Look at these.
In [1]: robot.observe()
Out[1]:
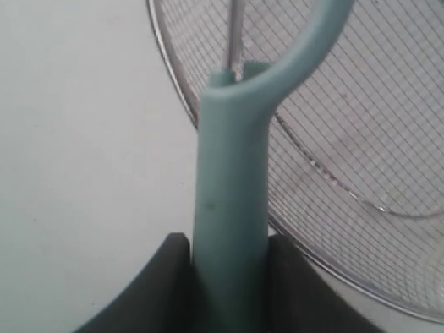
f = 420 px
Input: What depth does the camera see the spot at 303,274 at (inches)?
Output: Around 3.7 inches.
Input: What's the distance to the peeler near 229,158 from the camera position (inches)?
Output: Around 4.0 inches.
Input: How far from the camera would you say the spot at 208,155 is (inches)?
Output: Around 4.1 inches.
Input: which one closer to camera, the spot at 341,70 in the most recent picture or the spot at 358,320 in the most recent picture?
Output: The spot at 358,320 in the most recent picture.
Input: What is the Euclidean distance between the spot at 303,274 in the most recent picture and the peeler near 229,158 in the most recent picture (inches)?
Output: Around 1.2 inches.
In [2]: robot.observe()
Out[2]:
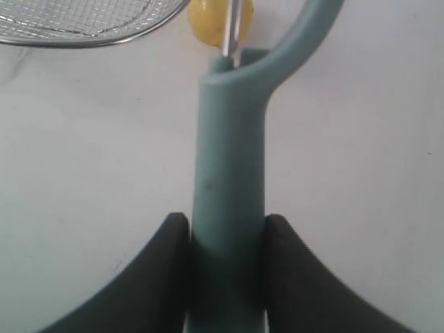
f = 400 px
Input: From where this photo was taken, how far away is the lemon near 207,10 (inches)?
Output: Around 12.7 inches.
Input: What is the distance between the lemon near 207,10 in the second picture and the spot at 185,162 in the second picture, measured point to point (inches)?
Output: Around 5.1 inches.
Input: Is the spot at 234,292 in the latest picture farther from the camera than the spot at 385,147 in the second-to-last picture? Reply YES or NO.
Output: NO.
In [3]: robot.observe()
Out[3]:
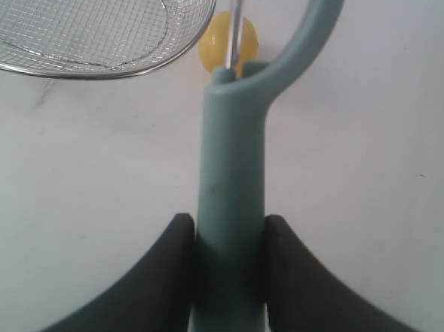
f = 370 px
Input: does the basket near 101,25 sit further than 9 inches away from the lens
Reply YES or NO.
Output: YES.
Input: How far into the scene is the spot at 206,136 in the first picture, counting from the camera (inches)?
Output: Around 4.1 inches.
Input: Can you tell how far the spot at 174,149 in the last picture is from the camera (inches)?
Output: Around 14.2 inches.
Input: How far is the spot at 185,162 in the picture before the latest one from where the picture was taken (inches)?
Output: Around 13.7 inches.
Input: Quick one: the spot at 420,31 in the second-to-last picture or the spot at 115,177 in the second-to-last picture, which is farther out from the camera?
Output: The spot at 420,31 in the second-to-last picture.
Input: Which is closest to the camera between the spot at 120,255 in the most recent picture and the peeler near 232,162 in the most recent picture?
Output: The peeler near 232,162 in the most recent picture.
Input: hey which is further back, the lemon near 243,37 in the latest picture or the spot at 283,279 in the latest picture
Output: The lemon near 243,37 in the latest picture.
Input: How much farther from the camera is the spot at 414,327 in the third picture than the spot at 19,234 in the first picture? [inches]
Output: 3.2 inches.
